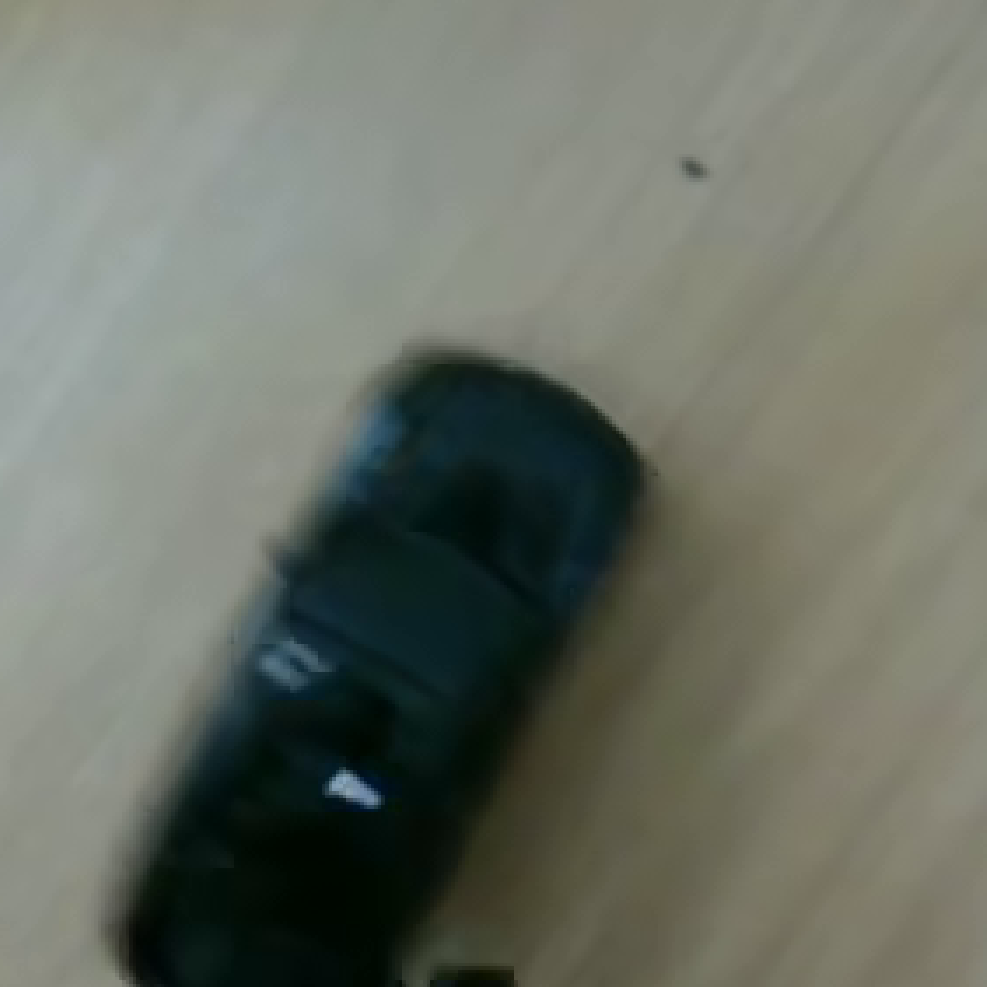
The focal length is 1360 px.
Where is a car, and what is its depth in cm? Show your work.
Location: (379, 701)
Opposite edges: (242, 633), (496, 774)
Apparent size = sqrt((496 - 242)^2 + (774 - 633)^2) = 291 px
Physical size: about 2.7 cm
Distance = focal length * physical size / apparent size = 1360 * 2.7 / 291 = 12.6 cm
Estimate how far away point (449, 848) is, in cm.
12.8
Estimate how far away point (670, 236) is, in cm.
13.4
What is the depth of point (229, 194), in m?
0.139
